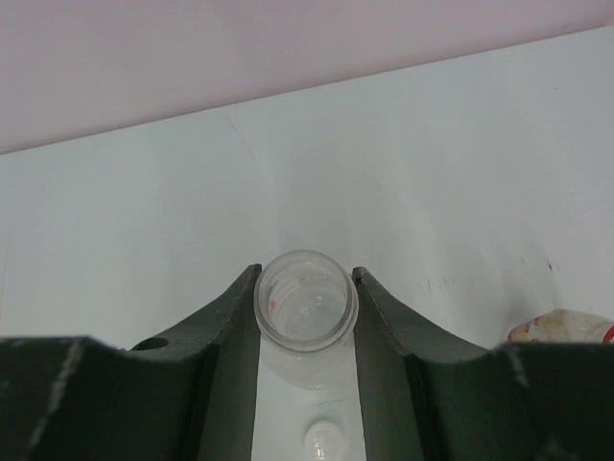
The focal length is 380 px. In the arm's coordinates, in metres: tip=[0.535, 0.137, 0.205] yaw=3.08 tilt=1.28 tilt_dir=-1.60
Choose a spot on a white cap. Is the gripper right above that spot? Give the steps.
White cap: at (324, 439)
Where the gripper would land: (309, 278)
Offset right in the image ≈ -0.008 m, ignoring height (the point only appears right of the landing spot because of the viewpoint)
Offset up in the image ≈ -0.081 m
Image right, in the arm's axes = (cos(yaw), sin(yaw)) = (cos(3.08), sin(3.08)) = (-0.998, 0.062)
Image up, in the arm's axes = (-sin(yaw), cos(yaw)) = (-0.062, -0.998)
Move = offset right * image right + offset up * image up = -0.008 * (-0.998, 0.062) + (-0.081) * (-0.062, -0.998) = (0.013, 0.080) m
Goal = tip + move = (0.535, 0.137) + (0.013, 0.080) = (0.548, 0.217) m
Length of the move = sqrt(0.013^2 + 0.080^2) = 0.081 m
Lined up (within 0.02 m)? 0.081 >= 0.02, so no
